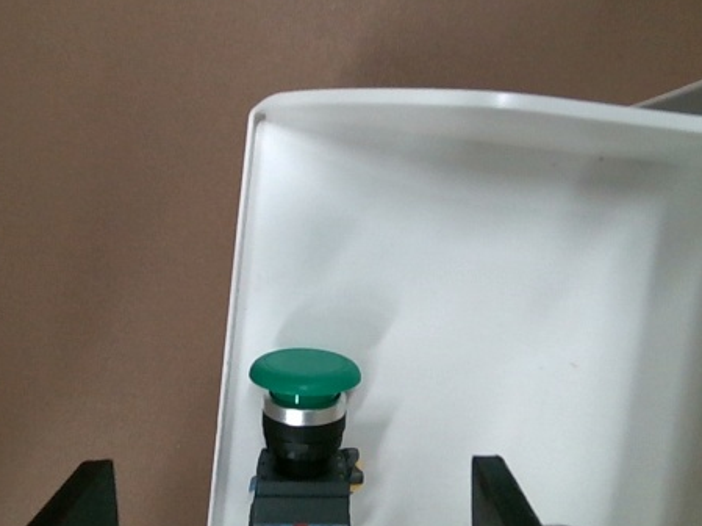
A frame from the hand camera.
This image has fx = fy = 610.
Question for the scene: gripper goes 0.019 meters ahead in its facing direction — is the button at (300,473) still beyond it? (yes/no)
Yes
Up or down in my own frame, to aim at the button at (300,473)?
Down
